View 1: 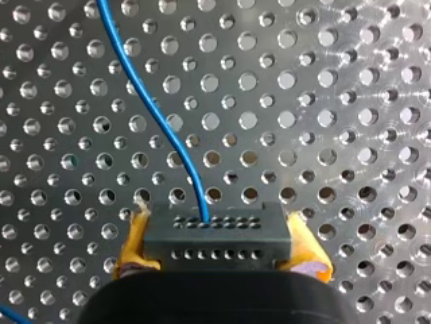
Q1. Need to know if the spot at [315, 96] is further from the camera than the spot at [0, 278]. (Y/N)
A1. N.

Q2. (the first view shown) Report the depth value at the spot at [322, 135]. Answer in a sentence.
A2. That's 212 millimeters.

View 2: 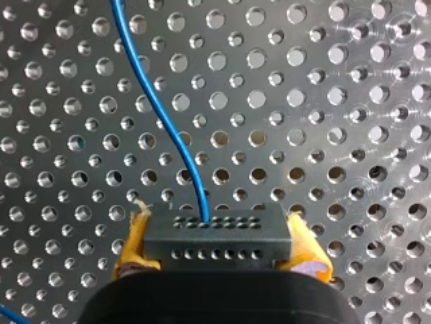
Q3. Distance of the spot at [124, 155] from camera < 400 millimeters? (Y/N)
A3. Y.

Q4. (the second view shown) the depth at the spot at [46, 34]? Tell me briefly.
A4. 218 millimeters from the camera.

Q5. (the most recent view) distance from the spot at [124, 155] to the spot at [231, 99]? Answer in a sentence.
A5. It comes to 66 millimeters.

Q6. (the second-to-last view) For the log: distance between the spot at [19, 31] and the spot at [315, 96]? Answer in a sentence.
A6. My estimate is 162 millimeters.

